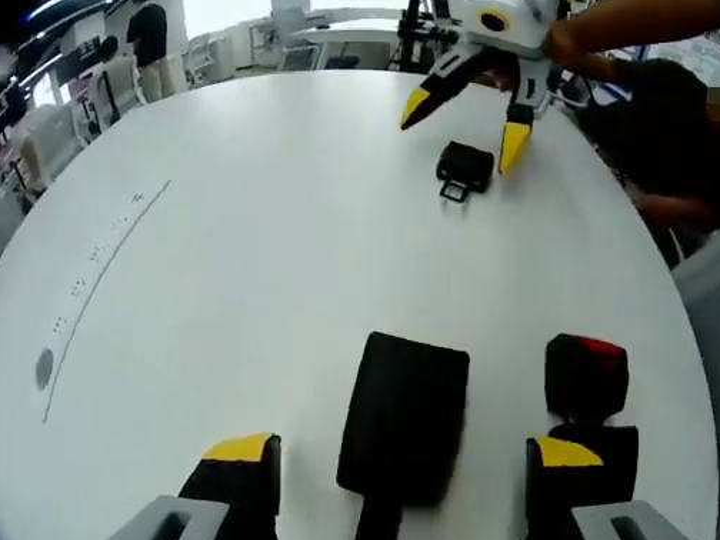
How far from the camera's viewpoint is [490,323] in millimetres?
175

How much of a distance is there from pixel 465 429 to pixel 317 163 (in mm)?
266

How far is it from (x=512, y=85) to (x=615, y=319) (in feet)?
0.849

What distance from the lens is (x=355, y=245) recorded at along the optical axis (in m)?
0.218

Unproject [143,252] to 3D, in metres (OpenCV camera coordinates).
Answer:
(-0.199, -0.020, 0.225)

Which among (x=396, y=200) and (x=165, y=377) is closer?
(x=165, y=377)

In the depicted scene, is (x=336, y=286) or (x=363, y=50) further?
(x=363, y=50)

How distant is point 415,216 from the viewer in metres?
0.237

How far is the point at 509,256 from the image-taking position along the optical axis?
21.0 centimetres

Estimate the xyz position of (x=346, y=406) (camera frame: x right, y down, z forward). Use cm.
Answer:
(-0.8, 7.1, 14.6)

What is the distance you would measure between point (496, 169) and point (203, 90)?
27.54 inches

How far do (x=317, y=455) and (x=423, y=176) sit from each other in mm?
246

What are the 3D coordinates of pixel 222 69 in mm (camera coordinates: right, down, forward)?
(-2029, -2832, 3256)

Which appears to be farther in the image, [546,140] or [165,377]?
[546,140]

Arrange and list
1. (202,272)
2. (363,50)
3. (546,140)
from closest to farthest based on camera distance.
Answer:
(202,272) < (546,140) < (363,50)

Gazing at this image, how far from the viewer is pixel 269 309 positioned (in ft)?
0.609

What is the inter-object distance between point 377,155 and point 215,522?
31.5 cm

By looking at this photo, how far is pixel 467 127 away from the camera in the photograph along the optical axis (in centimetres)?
35.9

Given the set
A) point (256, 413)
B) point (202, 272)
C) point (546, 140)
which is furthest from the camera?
point (546, 140)

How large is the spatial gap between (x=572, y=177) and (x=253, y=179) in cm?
36.6

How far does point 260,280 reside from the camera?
0.654 ft

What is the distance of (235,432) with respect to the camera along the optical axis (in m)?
0.137

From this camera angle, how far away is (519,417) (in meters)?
0.135
